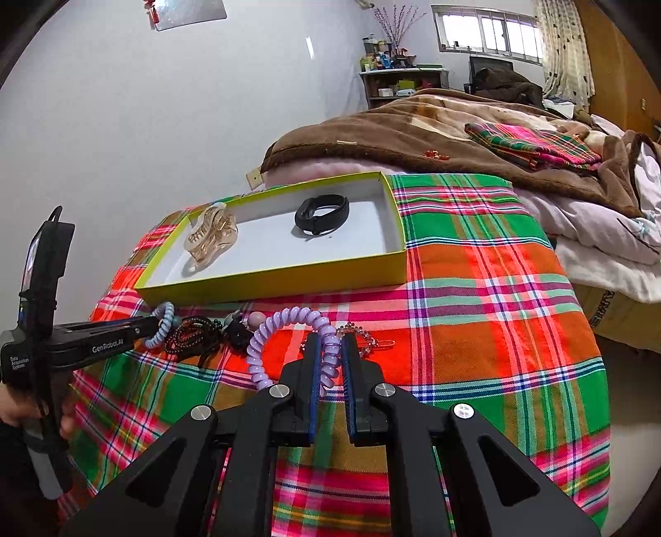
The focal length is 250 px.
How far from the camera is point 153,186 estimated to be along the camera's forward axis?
764 mm

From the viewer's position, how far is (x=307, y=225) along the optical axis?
256mm

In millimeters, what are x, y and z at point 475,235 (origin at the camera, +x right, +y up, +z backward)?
(141, 40, -213)

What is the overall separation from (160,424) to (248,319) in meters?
0.116

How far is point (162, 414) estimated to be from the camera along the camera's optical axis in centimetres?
14.8

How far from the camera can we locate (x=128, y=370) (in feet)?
0.596

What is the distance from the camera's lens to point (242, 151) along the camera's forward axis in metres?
1.083

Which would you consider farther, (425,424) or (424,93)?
(424,93)

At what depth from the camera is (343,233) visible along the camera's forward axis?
0.253 metres

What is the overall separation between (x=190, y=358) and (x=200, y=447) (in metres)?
0.154

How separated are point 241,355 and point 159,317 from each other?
0.116 meters

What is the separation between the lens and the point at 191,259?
0.954 ft

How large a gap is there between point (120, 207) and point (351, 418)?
1.017 meters

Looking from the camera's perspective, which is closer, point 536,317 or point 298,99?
point 536,317

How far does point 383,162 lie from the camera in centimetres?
42.2

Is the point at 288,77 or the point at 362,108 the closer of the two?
the point at 288,77

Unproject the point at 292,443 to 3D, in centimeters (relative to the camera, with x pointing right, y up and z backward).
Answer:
(-1.1, -5.1, -6.5)
